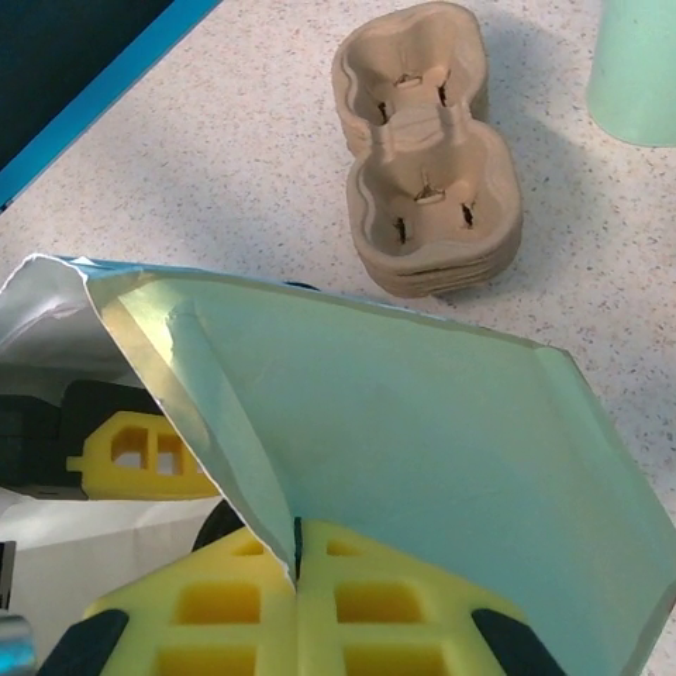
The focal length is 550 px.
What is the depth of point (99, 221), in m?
0.573
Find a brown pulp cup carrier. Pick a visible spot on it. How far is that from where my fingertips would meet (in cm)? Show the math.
Where the fingertips would meet: at (297, 548), depth: about 9.3 cm
Brown pulp cup carrier: at (433, 186), depth: about 39.2 cm
Forward = object depth - fingertip depth = 39.2 - 9.3 = 29.9 cm
Right of the fingertips: about 10.1 cm
Down from the fingertips: about -14.6 cm
Straight-line distance = sqrt(forward^2 + right^2 + down^2) = sqrt(29.9^2 + 10.1^2 + (-14.6)^2) = 34.8 cm
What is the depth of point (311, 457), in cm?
10.6
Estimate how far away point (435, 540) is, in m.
0.119
